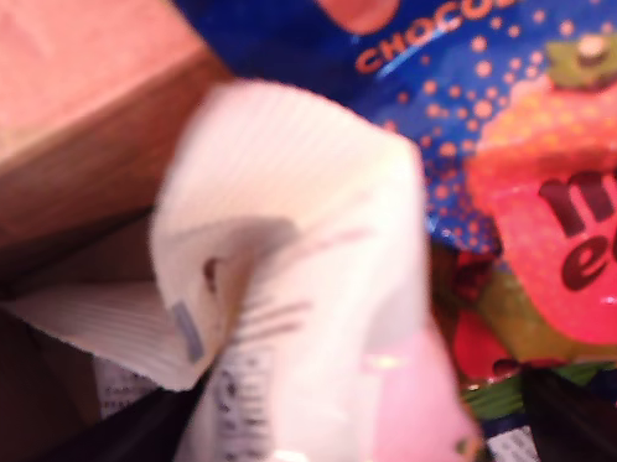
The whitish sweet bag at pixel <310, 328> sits 0.07 m from the camera.
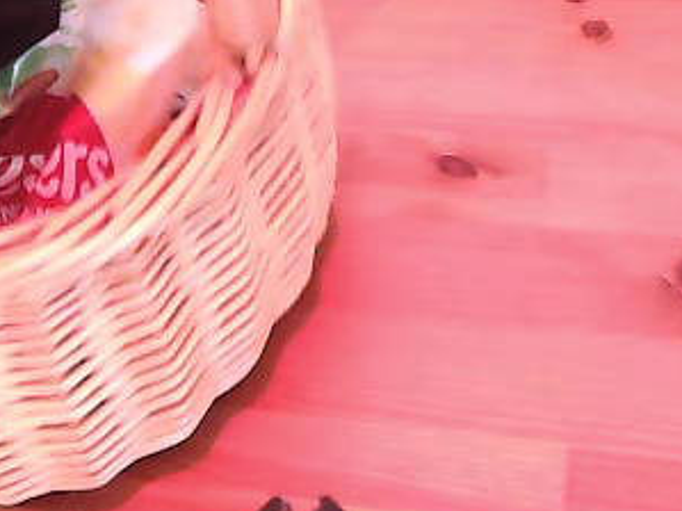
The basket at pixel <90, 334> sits 0.26 m from the camera.
